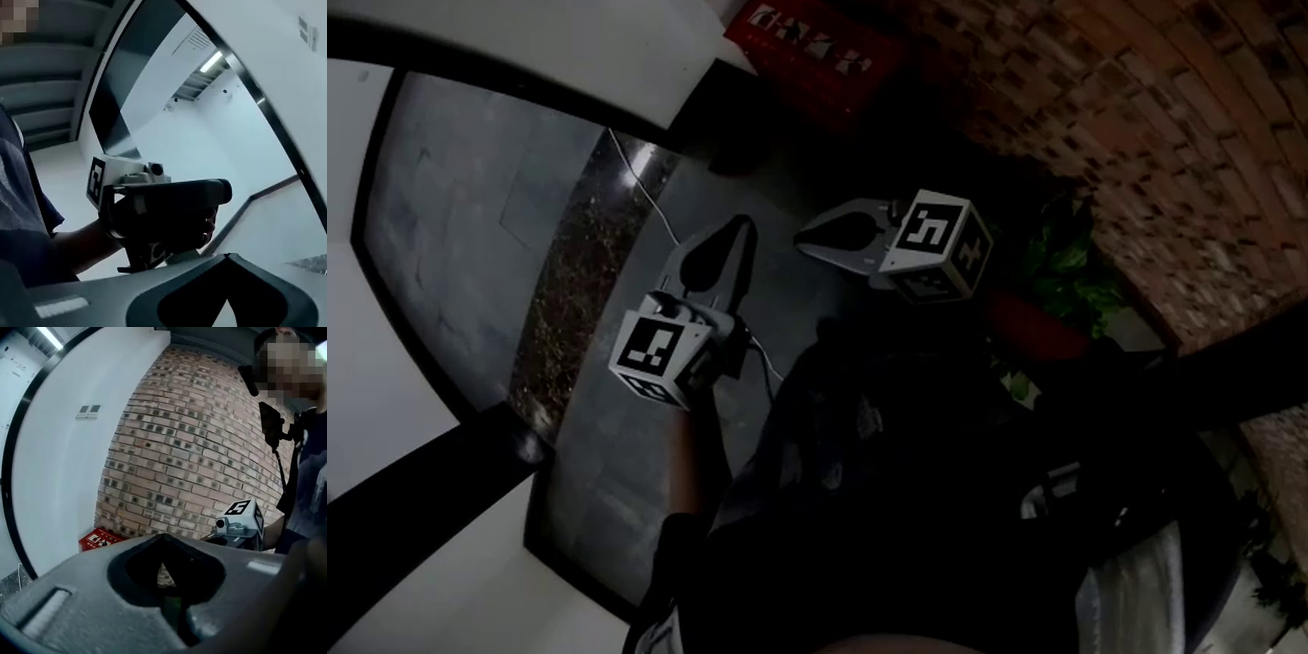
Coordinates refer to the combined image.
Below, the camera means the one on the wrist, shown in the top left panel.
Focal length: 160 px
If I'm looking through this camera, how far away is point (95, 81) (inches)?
That's 77.4 in.
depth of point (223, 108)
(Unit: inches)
It's about 156.0 in away.
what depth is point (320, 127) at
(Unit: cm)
43.6 cm from the camera.
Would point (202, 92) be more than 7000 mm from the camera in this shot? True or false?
False
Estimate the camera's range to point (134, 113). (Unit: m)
It's about 2.822 m away.
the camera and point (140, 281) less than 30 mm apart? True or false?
False
